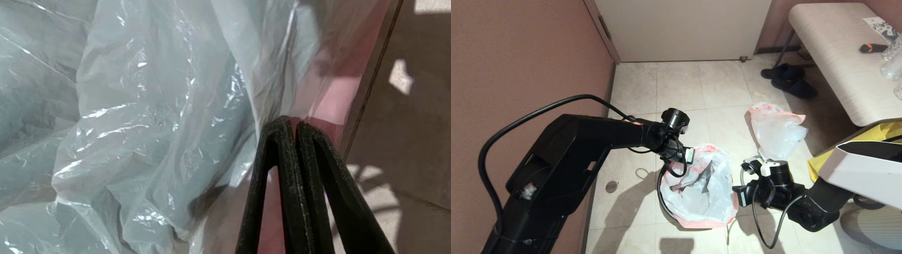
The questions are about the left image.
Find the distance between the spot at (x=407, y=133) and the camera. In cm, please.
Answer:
33.7 cm.
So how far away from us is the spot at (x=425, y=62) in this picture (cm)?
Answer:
32.3 cm.
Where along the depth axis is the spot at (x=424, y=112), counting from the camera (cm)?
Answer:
32.8 cm.
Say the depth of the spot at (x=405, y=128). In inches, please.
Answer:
13.3 in.
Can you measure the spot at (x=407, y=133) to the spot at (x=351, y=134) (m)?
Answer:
0.047 m.
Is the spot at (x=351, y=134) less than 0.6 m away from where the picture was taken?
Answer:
Yes.
